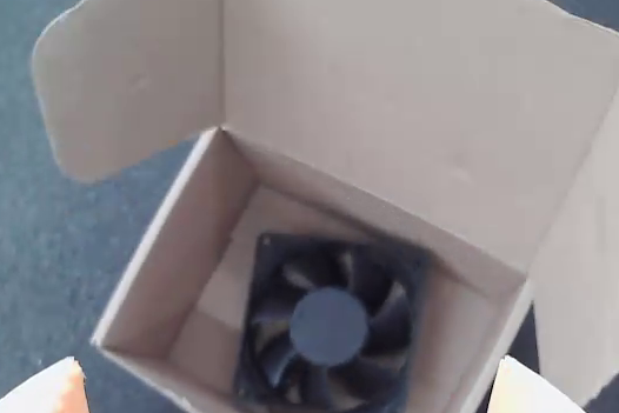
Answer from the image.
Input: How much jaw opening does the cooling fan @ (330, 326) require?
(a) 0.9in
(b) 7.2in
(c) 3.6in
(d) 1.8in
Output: (c) 3.6in
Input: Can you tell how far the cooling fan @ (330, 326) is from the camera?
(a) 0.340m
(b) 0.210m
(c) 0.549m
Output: (a) 0.340m
